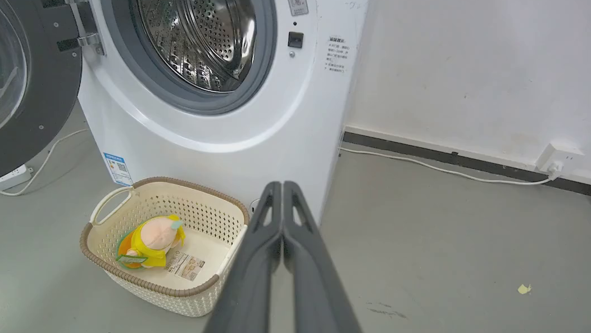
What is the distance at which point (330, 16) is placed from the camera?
38.1cm

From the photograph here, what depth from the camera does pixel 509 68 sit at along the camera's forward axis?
828 mm

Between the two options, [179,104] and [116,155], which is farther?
[116,155]

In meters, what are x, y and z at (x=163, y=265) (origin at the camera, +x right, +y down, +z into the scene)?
(-0.281, 0.211, 0.559)

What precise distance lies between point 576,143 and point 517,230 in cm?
36.1

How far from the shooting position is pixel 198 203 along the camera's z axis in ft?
2.111

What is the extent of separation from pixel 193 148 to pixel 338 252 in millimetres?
439

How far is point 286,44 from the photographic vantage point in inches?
17.21

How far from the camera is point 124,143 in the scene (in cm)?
65.3

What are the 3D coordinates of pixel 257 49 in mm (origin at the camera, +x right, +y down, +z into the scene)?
(-64, -192, 454)

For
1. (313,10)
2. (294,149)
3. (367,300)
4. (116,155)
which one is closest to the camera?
(313,10)

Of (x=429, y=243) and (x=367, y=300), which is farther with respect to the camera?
(x=429, y=243)

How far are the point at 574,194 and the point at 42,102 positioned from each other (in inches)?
60.32

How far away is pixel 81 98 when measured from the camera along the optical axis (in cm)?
60.6

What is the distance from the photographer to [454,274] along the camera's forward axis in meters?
0.688

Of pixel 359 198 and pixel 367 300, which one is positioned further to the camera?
pixel 359 198

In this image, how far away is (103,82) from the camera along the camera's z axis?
1.855ft

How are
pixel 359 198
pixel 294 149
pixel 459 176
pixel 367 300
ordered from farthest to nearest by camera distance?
pixel 459 176, pixel 359 198, pixel 367 300, pixel 294 149

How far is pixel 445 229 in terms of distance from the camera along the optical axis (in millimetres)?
801

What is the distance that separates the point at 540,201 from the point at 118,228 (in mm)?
1245

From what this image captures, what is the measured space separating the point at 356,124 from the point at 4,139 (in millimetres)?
980

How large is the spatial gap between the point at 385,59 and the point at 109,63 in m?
0.774

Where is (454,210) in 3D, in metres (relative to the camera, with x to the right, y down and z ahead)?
(0.485, 0.133, 0.868)
